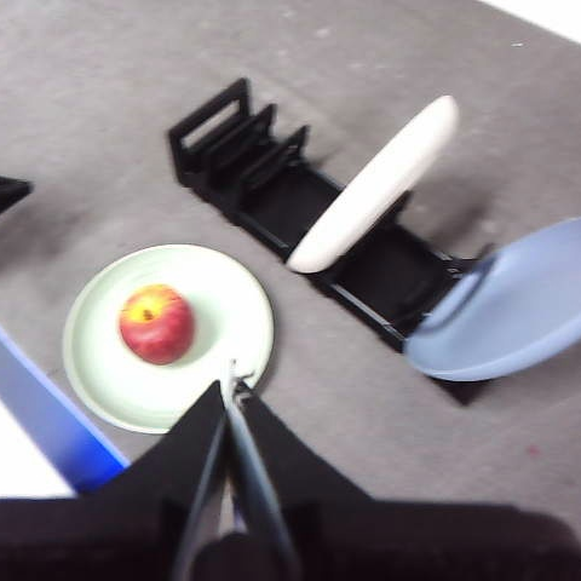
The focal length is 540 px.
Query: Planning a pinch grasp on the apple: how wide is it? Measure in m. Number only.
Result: 0.071
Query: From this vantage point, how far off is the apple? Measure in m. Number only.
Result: 0.492
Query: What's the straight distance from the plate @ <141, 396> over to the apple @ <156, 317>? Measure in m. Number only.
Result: 0.081
